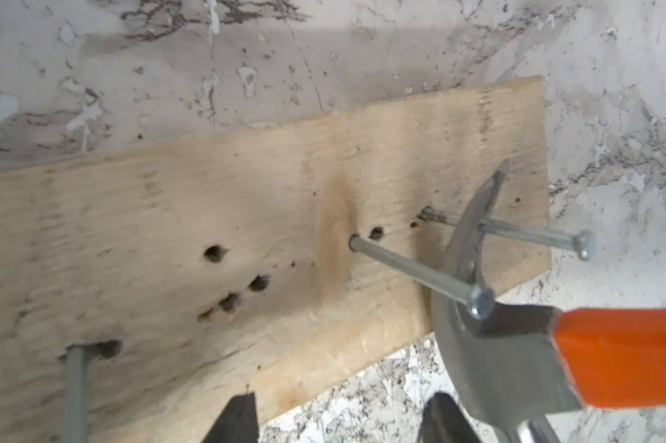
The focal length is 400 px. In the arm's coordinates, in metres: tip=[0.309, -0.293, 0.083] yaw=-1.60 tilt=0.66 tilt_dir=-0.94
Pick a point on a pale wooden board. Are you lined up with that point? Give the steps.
Pale wooden board: pixel (17, 264)
Where the gripper would land if lowered vertically: (288, 363)
Gap right in the picture ≈ -0.060 m
Gap up in the picture ≈ 0.037 m
Picture right, in the arm's axes = (cos(yaw), sin(yaw)) = (cos(-1.60), sin(-1.60)) = (-0.029, -1.000)
Picture up, in the arm's axes = (-sin(yaw), cos(yaw)) = (1.000, -0.029)
Move = gap right × picture right + gap up × picture up = -0.060 × (-0.029, -1.000) + 0.037 × (1.000, -0.029) = (0.039, 0.059) m
Target = tip + move = (0.309, -0.293) + (0.039, 0.059) = (0.348, -0.234) m
Length of the move = √(0.039² + 0.059²) = 0.071 m
Lined up (within 0.02 m)? 0.071 ≥ 0.02, so no
